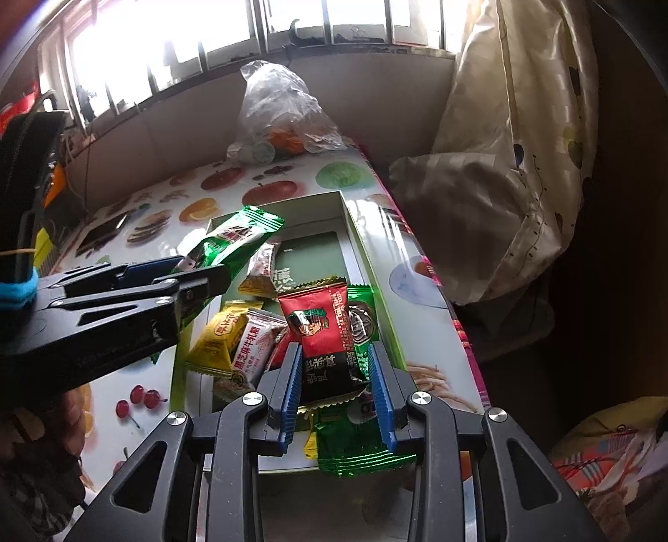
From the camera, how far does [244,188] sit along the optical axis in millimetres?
374

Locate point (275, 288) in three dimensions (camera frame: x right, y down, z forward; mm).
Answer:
(-50, 5, 218)

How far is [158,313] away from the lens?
81 mm

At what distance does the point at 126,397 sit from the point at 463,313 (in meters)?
0.589

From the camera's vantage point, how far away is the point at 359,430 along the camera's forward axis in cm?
10.5

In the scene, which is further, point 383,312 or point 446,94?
point 446,94

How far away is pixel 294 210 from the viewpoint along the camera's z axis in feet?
0.877

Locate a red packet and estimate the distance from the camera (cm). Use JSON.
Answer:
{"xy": [323, 334], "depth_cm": 12.0}

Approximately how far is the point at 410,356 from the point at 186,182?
52.6cm

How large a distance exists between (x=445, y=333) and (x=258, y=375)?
0.139 meters

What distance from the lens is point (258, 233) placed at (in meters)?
0.164

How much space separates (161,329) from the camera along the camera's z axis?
83mm

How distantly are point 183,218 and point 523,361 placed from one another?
85.2 cm

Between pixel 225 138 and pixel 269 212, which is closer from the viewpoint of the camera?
pixel 269 212

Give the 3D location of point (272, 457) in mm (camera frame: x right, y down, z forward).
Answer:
(-39, 111, 132)

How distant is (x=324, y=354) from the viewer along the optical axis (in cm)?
11.3

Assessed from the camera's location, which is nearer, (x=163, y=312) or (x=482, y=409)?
(x=163, y=312)

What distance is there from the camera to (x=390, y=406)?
73mm
